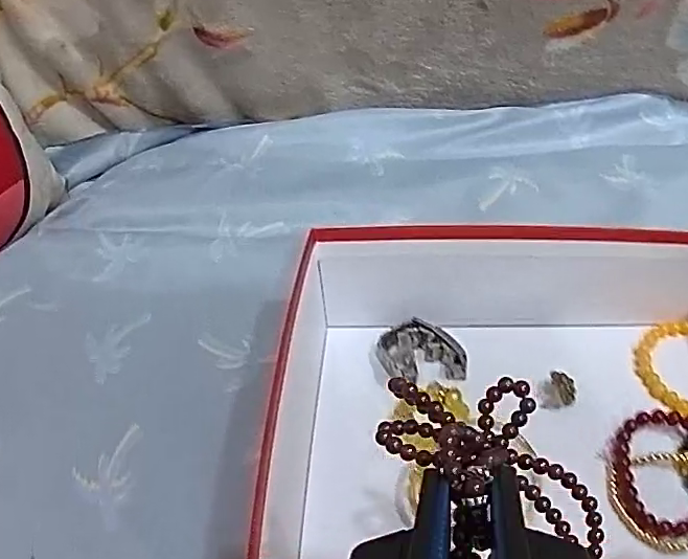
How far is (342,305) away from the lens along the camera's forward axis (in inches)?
13.58

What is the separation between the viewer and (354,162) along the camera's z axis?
0.450m

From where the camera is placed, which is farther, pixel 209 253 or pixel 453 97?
pixel 453 97

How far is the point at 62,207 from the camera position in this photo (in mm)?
453

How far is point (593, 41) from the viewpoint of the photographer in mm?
424

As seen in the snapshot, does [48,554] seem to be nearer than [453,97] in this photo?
Yes

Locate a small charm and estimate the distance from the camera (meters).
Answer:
[559,388], 0.296 meters

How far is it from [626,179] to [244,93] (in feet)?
0.965

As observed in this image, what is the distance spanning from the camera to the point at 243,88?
48.7 cm

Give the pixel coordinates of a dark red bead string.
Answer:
(500, 441)

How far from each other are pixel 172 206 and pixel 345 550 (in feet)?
0.877

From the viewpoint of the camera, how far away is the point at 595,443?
0.917 ft

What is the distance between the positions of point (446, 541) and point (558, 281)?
0.247 m

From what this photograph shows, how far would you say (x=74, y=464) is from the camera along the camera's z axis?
295 millimetres

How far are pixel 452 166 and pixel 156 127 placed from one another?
246 millimetres

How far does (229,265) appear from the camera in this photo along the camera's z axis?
39.0 cm

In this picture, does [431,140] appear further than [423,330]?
Yes

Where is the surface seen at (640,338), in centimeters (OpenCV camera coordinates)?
(16.2, 3.2, 32.7)

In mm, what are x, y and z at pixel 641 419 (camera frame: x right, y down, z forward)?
(140, 66, 277)
